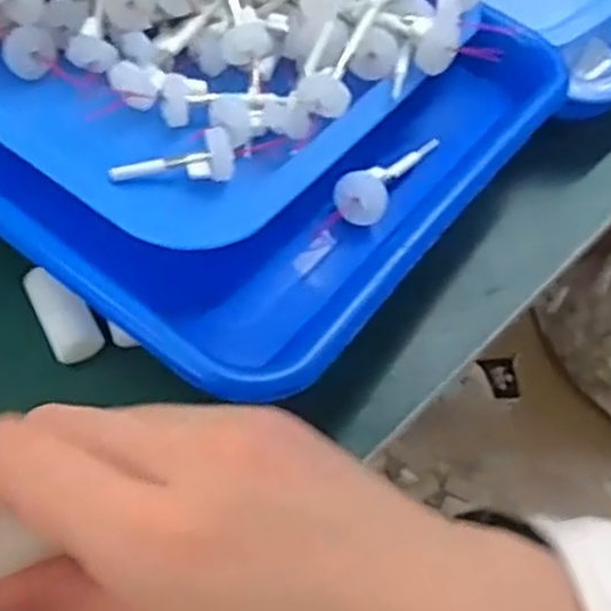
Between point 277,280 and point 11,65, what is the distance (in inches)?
5.62

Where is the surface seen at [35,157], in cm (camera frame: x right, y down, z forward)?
(-9.7, -5.3, 29.3)

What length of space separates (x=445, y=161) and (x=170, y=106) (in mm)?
119

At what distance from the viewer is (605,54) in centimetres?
43.2

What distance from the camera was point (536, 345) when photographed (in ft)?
3.808

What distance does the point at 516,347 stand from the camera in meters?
1.142

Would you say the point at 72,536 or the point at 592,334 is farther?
the point at 592,334

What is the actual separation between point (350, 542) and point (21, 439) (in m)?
0.077

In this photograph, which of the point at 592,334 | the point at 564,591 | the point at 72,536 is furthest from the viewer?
the point at 592,334

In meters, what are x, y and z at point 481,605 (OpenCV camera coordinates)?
(0.042, 0.072, 0.196)

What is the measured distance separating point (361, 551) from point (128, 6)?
25.5 centimetres

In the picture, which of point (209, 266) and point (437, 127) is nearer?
point (209, 266)

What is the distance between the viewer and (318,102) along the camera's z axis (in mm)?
328

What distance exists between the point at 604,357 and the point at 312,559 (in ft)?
3.130

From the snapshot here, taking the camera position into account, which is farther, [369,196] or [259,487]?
[369,196]

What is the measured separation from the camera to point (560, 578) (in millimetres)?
209

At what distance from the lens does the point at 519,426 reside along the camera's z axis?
1099 mm

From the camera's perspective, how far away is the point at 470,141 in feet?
1.185

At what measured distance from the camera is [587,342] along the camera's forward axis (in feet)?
3.542

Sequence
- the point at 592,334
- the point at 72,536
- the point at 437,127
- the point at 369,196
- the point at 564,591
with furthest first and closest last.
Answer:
the point at 592,334
the point at 437,127
the point at 369,196
the point at 564,591
the point at 72,536

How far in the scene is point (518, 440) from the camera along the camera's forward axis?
3.596 ft

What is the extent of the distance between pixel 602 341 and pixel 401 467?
14.69 inches

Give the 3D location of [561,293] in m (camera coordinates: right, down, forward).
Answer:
(0.369, -0.017, 1.189)
